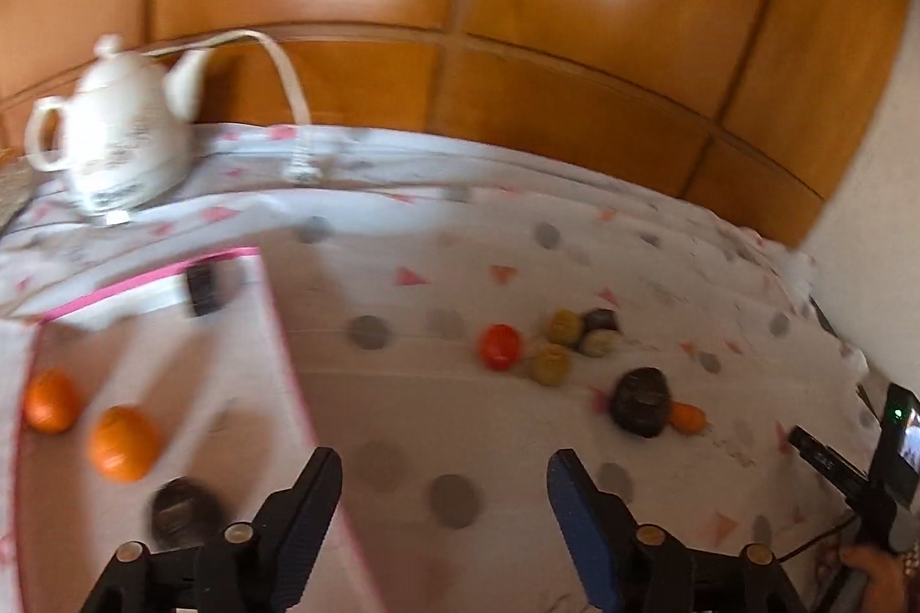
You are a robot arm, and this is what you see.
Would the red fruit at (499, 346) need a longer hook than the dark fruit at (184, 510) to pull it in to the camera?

yes

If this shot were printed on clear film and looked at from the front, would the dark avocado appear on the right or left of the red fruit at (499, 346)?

right

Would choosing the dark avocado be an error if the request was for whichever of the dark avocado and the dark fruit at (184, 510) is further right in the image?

no

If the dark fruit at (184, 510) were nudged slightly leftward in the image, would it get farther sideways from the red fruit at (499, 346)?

yes

